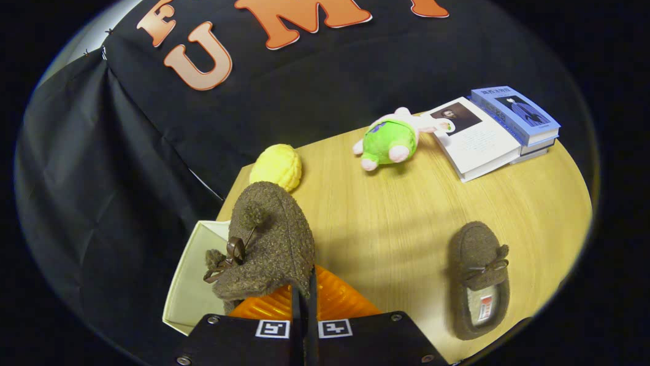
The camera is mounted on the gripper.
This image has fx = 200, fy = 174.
farther from lens, the brown fuzzy shoe seen at x=269, y=242 or the table seen at x=392, y=224: the table
camera distance the point at x=188, y=209 minus the point at x=420, y=99: 18 centimetres
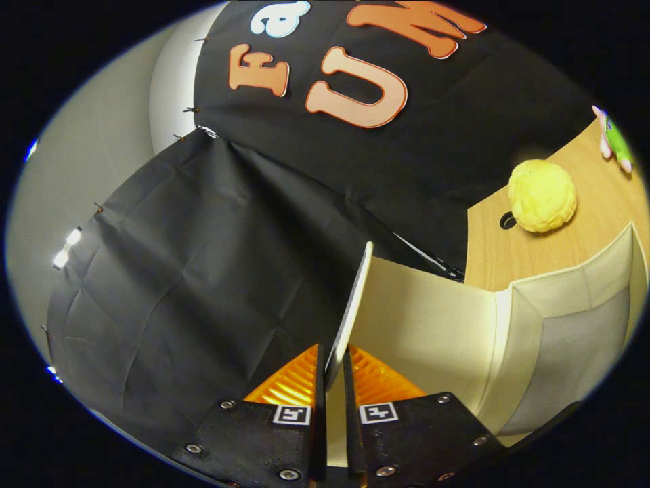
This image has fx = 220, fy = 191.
farther from lens, the point at x=254, y=299 or the point at x=447, y=384: the point at x=254, y=299
camera distance the point at x=213, y=276 minus the point at x=432, y=399: 60 centimetres
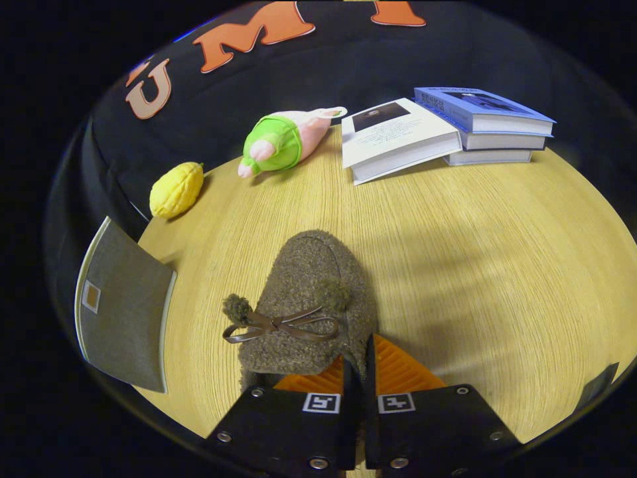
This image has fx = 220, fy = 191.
farther from lens, the white book seen at x=395, y=139 or the brown fuzzy shoe seen at x=311, y=299: the white book
